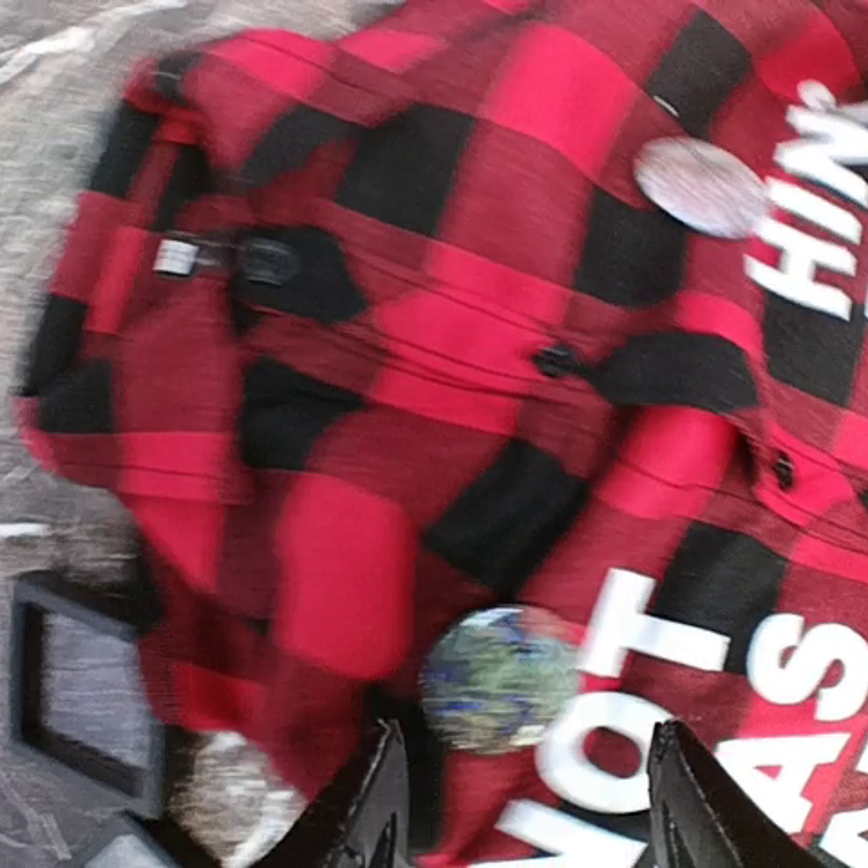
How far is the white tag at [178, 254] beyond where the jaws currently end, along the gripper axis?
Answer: 13.2 centimeters
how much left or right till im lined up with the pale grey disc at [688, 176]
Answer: Right: 5.6 centimeters
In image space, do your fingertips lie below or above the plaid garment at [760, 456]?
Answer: Below
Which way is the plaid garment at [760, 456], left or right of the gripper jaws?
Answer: Right
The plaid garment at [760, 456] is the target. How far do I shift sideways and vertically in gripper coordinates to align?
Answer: Right: 6.3 centimeters, then up: 2.1 centimeters
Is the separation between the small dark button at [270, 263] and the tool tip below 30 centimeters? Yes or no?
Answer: Yes
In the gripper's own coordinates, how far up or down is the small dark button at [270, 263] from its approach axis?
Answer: Up: 6.6 centimeters
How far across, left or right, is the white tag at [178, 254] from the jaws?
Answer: Left: 11.3 centimeters
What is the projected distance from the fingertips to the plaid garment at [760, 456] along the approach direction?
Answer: 7.0 centimeters
